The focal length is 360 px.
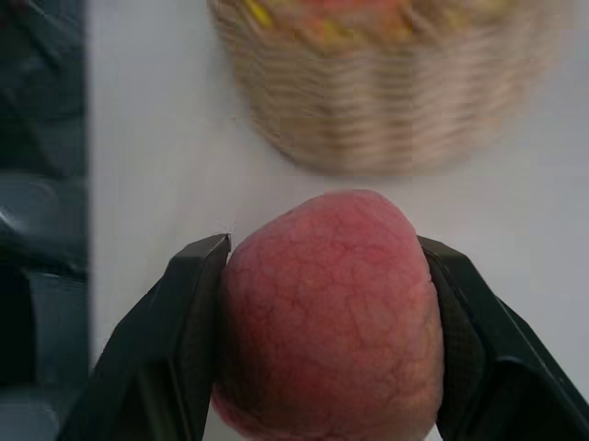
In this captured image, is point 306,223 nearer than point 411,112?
Yes

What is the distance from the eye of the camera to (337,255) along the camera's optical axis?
0.225 ft

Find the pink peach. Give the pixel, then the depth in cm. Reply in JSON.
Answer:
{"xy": [328, 318], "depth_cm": 6.3}

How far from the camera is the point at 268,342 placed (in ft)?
0.221

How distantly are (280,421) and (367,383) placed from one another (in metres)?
0.019

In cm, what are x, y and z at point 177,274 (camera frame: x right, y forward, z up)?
(-2.2, 7.0, -1.1)

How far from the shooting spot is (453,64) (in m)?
0.138

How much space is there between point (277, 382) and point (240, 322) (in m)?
0.014

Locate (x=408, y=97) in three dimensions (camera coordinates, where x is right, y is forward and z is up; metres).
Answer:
(0.048, 0.147, 0.050)

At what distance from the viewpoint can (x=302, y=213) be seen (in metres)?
0.081

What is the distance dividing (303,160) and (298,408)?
15.4cm

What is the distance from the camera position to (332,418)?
6.2cm

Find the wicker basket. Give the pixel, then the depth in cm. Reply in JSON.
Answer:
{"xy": [386, 102], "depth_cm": 14.9}

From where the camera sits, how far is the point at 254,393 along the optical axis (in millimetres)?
69

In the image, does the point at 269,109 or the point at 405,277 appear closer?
the point at 405,277

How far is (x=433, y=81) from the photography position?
0.141 metres

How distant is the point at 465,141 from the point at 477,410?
0.148 meters

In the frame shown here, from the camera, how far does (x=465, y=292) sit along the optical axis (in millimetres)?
66
